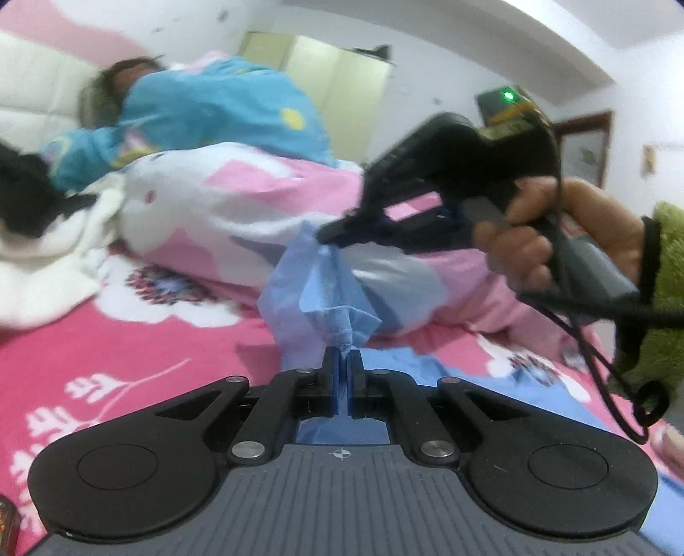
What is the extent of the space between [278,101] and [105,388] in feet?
1.839

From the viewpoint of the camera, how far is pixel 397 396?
85 millimetres

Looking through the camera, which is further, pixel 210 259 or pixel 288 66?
pixel 288 66

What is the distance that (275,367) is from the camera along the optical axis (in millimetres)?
292

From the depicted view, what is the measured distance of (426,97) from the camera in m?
2.227

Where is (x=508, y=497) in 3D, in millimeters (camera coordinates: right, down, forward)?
(31, 41, 44)

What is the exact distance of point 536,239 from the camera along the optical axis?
15.3cm

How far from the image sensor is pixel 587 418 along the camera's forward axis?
30.7 cm

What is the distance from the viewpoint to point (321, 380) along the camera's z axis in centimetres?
10.1

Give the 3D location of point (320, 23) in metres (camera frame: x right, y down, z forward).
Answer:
(-0.195, -2.104, 2.003)

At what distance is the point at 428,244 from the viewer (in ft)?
0.790

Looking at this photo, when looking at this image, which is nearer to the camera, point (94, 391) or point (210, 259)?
point (94, 391)

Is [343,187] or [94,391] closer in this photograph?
[94,391]

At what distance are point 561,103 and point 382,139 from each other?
183.4 cm

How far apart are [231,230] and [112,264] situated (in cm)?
19.0

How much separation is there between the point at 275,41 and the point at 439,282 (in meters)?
2.151

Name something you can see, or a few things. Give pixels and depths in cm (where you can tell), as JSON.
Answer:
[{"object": "light blue garment", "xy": [308, 295]}, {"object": "green fuzzy sleeve", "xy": [667, 274]}, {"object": "pink floral bed sheet", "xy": [128, 342], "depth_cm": 23.5}]

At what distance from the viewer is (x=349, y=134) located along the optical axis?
1939 millimetres
